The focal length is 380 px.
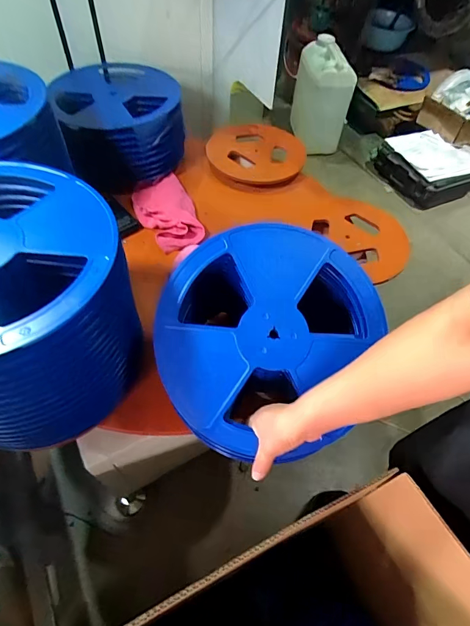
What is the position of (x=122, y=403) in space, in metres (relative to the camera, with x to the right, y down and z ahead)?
(-0.197, 0.159, 0.661)

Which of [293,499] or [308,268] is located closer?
[308,268]

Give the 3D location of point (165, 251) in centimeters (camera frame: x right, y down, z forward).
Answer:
(-15.5, -13.8, 84.4)

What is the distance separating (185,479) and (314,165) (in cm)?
150.2

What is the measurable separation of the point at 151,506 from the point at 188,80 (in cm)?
119.0

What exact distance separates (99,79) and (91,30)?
0.216m

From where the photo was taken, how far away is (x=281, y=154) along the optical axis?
1033 mm

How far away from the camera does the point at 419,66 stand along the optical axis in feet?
6.856

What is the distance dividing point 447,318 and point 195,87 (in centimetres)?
110.2

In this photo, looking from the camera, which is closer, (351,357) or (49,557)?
(351,357)

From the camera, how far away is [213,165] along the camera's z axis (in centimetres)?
98.1

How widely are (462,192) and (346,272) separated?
143.0 centimetres

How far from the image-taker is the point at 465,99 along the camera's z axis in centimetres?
163.9

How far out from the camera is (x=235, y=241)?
54.7cm

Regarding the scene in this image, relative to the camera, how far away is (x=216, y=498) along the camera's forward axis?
1.004 meters

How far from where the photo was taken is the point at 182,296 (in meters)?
0.543

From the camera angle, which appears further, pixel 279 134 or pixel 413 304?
pixel 413 304

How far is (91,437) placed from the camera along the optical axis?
26.81 inches

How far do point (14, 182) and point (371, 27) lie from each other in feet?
7.354

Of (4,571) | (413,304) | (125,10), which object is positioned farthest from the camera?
(413,304)

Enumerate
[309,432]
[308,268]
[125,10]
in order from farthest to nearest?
[125,10] → [308,268] → [309,432]

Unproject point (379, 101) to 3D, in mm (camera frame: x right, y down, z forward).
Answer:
(697, -1017, 1817)

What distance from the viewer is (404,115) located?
1.801 meters
